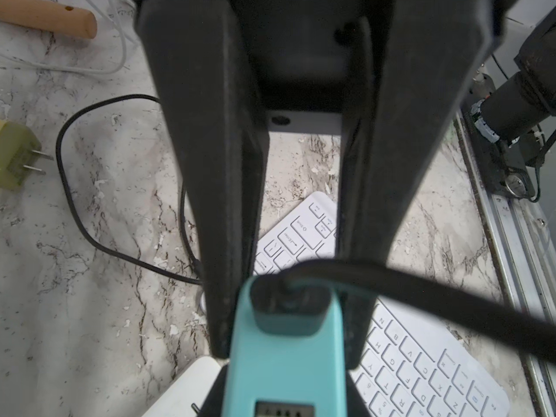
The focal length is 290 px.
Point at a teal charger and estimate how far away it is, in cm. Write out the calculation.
Position in the image: (285, 405)
Opposite edges: (227, 371), (345, 371)
Span in pixels = 345 - 227 = 118 px
Physical span ≈ 2.4 cm
Depth = focal length * physical span / span in pixels = 290 * 2.4 / 118 = 5.9 cm
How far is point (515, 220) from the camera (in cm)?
34.8
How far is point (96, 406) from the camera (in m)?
0.18
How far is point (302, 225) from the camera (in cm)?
26.8
